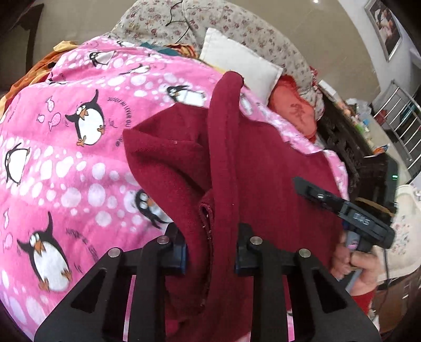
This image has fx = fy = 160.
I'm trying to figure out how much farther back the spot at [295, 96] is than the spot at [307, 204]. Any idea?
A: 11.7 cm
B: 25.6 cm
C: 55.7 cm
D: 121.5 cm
C

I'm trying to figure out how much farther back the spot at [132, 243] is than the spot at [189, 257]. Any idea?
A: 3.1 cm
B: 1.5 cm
A

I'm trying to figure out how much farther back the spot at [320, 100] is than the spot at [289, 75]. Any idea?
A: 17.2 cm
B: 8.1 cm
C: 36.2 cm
A

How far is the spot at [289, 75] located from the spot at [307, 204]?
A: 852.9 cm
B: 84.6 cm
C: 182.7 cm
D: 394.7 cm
B

